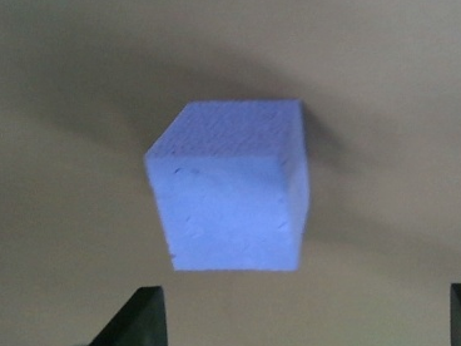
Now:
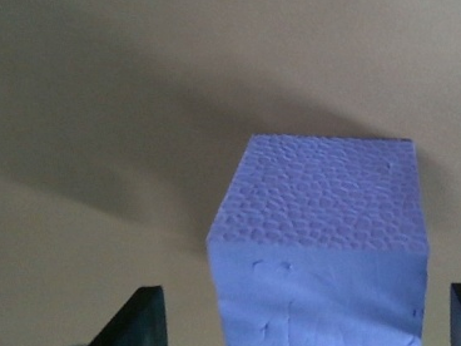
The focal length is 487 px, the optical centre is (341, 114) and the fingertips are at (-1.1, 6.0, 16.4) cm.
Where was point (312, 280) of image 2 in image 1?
[213, 181]
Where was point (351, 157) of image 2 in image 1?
[252, 110]
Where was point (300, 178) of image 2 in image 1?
[213, 123]
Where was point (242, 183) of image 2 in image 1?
[174, 128]
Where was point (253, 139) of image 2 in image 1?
[188, 104]
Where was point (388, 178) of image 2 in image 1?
[272, 120]
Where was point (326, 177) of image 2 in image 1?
[230, 122]
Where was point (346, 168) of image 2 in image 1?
[246, 117]
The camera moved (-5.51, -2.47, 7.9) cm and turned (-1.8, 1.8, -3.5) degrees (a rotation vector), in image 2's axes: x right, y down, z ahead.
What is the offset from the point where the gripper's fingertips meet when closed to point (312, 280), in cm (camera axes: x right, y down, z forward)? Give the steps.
In image 1: (213, 181)
Lens distortion: small
Without the rotation = (213, 181) rotated by (1.8, -1.8, 3.5) degrees = (194, 158)
Shift in y = 158 − 280 = -122 px
Pixels from centre = 158 − 114 = 44 px
Depth = (focal length × move down − pixels from centre × move ahead) ÷ shift = (487 × (-2.47) − 44 × 7.9) ÷ (-122) = (-1202.89 − 347.6) ÷ (-122) = -1550.49 ÷ (-122) = 12.7 cm
Right of the camera = (x − centre x) × depth ÷ focal length = (312 − 341) × 12.7 ÷ 487 = -0.8 cm
Down from the camera = (y − centre y) × depth ÷ focal length = (280 − 114) × 12.7 ÷ 487 = 4.3 cm
From the fingertips = (right, down, depth) − fingertips = (-0.8, 4.3, 12.7) − (-1.1, 6.0, 16.4) = (0.3, -1.7, -3.7) cm
Is that point where the fingertips would close? no
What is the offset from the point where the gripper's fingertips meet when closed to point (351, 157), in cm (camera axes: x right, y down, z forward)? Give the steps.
In image 1: (252, 110)
Lens distortion: small
Without the rotation = (252, 110) rotated by (1.8, -1.8, 3.5) degrees = (237, 89)
Shift in x = 237 − 351 = -114 px
Pixels from centre = 237 − 341 = -104 px
Depth = (focal length × move right − pixels from centre × move ahead) ÷ shift = (487 × (-5.51) − (-104) × 7.9) ÷ (-114) = (-2683.37 − (-821.6)) ÷ (-114) = -1861.77 ÷ (-114) = 16.3 cm
Right of the camera = (x − centre x) × depth ÷ focal length = (351 − 341) × 16.3 ÷ 487 = 0.3 cm
Down from the camera = (y − centre y) × depth ÷ focal length = (157 − 114) × 16.3 ÷ 487 = 1.4 cm
From the fingertips = (right, down, depth) − fingertips = (0.3, 1.4, 16.3) − (-1.1, 6.0, 16.4) = (1.4, -4.6, -0.1) cm
Is that point where the fingertips would close? no
